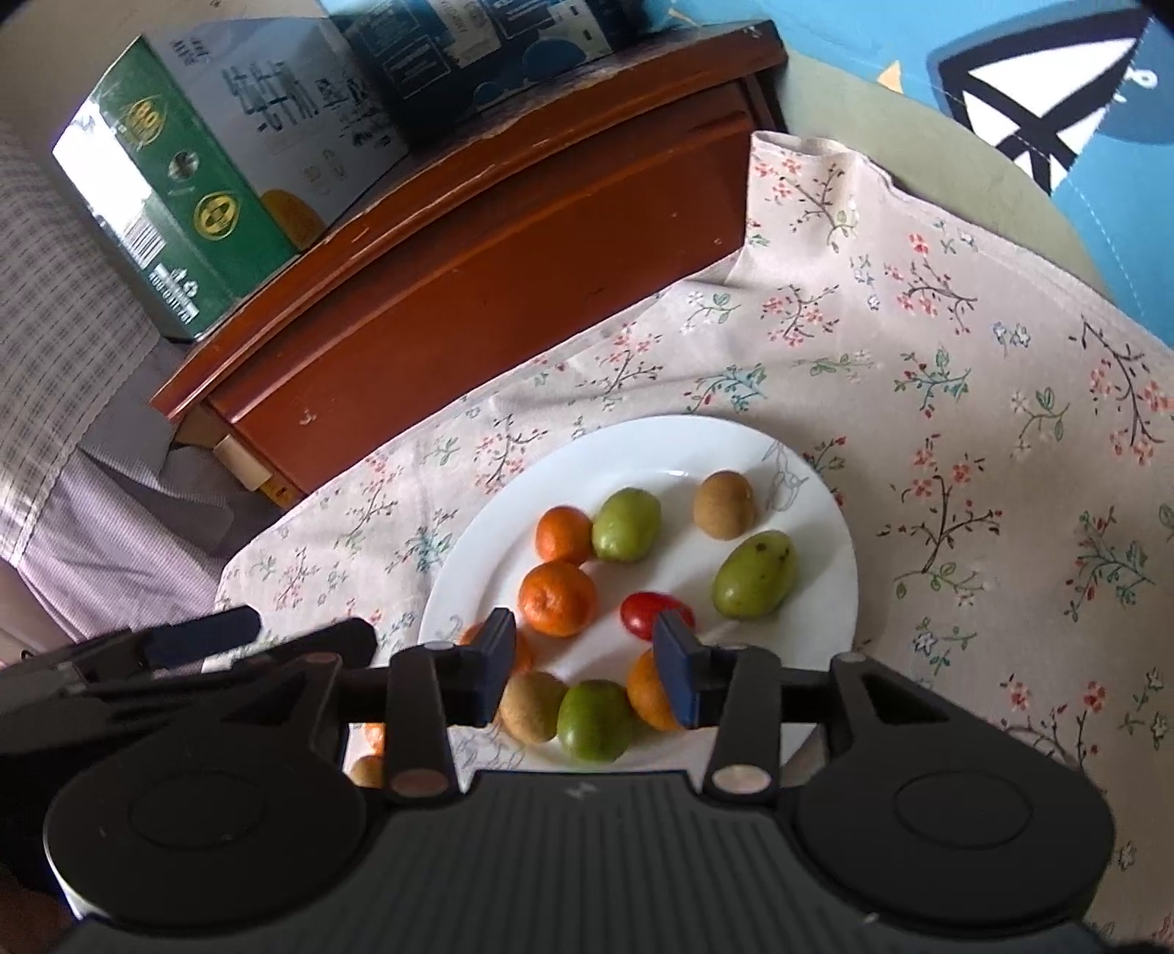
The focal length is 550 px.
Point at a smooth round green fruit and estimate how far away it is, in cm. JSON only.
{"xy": [593, 713], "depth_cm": 18.6}
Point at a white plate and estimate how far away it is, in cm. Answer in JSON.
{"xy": [662, 455], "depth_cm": 27.6}
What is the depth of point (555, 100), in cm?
24.4
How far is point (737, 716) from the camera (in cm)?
7.2
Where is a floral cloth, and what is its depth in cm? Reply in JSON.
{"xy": [984, 415], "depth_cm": 20.3}
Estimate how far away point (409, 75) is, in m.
0.412
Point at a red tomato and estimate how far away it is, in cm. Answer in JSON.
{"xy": [637, 604], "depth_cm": 21.8}
